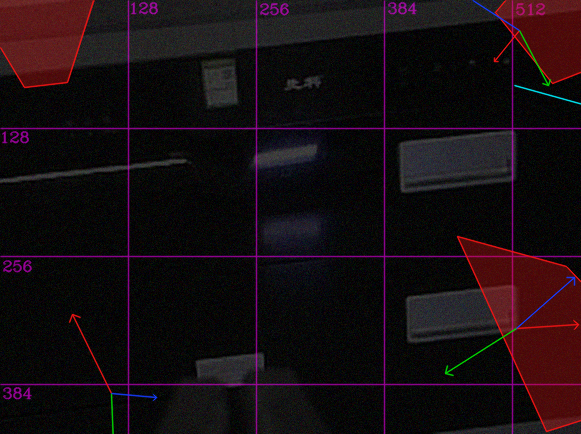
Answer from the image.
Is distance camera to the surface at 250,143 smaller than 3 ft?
No.
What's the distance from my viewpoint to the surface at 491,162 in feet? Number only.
4.8
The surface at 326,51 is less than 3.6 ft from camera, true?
No.
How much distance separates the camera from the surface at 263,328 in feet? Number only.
5.0
